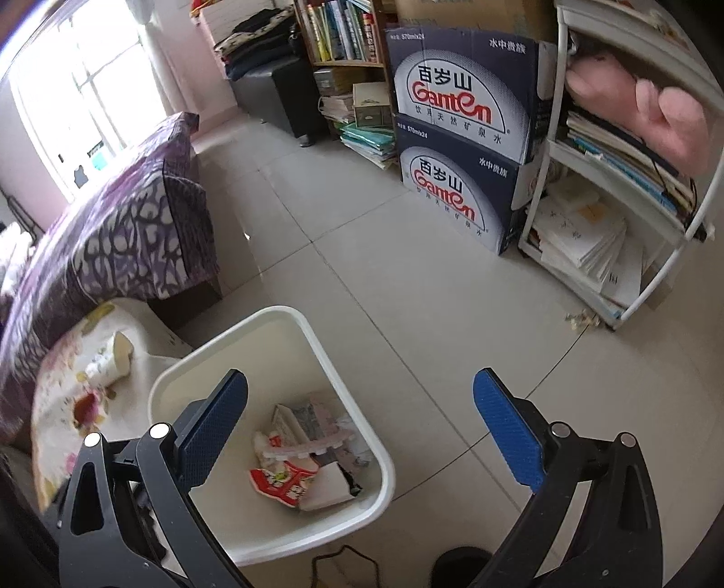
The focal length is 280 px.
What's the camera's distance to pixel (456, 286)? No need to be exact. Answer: About 0.56 metres.
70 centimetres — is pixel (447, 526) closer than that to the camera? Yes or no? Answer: Yes.
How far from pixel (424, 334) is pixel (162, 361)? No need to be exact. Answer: About 0.44 metres apart.
